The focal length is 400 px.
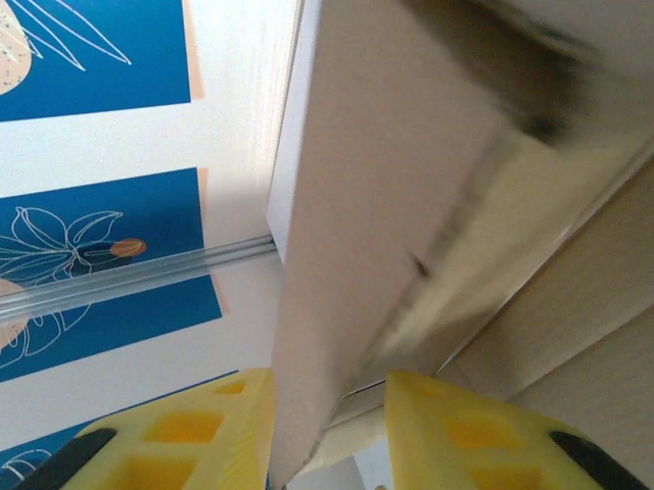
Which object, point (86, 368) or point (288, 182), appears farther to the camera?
point (86, 368)

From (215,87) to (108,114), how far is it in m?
0.130

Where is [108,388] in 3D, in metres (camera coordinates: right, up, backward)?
(-0.372, -0.247, -0.686)

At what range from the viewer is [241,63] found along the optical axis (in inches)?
19.05

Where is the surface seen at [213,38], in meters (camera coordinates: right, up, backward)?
(-0.124, 0.230, -0.442)

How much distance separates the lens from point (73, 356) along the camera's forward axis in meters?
0.698

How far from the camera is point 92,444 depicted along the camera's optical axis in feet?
0.181

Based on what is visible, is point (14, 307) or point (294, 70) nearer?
point (294, 70)

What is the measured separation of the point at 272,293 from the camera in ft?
2.750

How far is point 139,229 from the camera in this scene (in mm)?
687

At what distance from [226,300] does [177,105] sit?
42.2 centimetres

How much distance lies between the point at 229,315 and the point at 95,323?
241 millimetres

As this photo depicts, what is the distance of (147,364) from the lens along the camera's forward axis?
0.718 meters

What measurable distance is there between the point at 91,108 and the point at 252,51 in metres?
0.199

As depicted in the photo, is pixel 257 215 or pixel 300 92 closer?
pixel 300 92

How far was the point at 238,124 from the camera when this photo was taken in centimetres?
56.6

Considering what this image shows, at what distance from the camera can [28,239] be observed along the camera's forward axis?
60.6 cm
